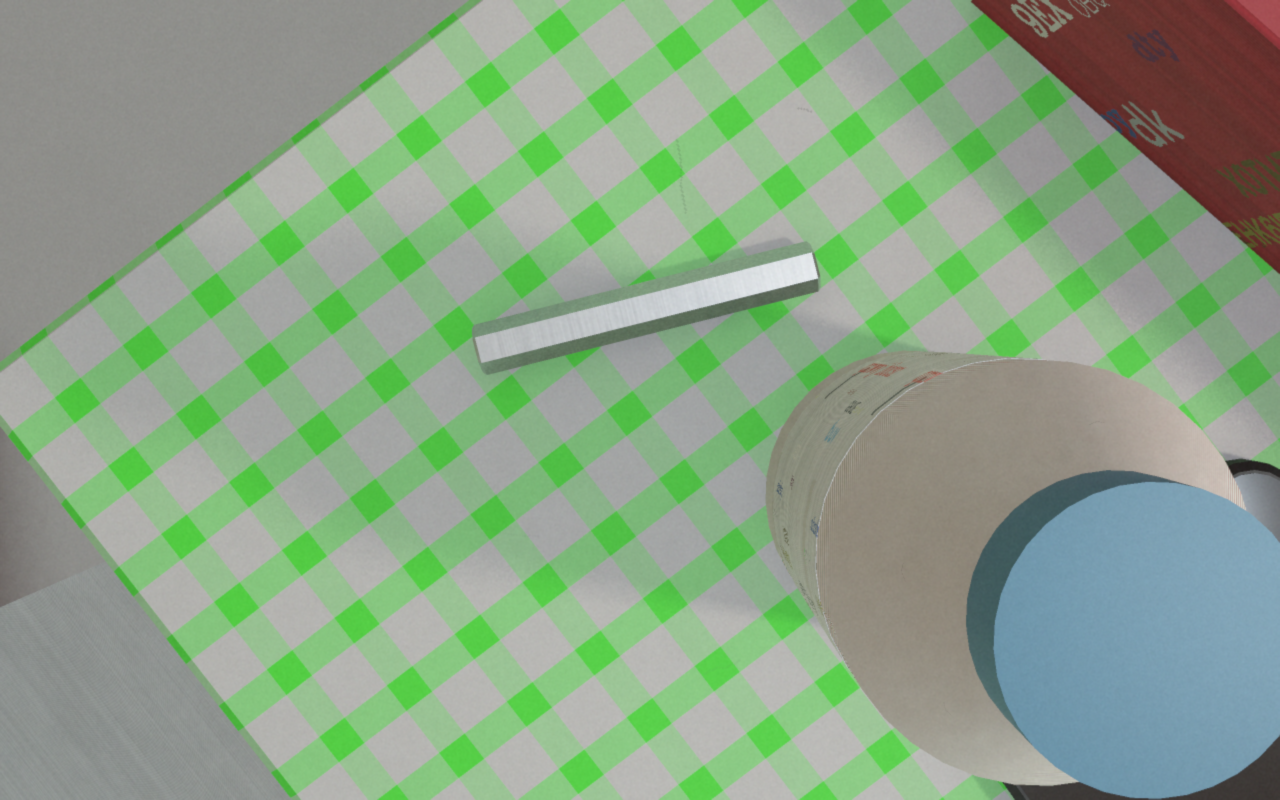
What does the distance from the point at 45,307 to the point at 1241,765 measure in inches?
42.58

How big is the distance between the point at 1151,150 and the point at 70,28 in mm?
984

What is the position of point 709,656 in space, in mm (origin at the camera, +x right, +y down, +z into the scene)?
(12, 46, 293)

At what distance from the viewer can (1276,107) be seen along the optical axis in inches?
8.99

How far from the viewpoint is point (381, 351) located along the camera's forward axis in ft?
0.953

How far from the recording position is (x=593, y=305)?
0.929 ft

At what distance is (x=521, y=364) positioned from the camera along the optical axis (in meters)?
0.286

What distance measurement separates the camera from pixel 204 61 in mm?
1119

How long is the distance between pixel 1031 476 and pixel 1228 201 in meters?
0.126

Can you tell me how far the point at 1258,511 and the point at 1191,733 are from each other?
0.463 ft

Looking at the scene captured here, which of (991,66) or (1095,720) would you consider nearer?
(1095,720)

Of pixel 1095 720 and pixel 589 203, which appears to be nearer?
pixel 1095 720

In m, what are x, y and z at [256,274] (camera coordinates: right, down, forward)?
(-0.068, -0.022, 0.290)

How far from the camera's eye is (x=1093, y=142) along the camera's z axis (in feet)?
0.949

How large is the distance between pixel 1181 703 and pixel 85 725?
26.00 inches

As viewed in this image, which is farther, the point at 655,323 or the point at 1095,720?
the point at 655,323

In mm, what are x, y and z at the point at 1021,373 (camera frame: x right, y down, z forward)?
(45, -3, 192)

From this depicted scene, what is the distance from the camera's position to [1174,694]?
0.154m

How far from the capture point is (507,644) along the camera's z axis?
0.293 meters

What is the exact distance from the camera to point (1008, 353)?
291mm

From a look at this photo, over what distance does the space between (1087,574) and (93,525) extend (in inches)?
7.72
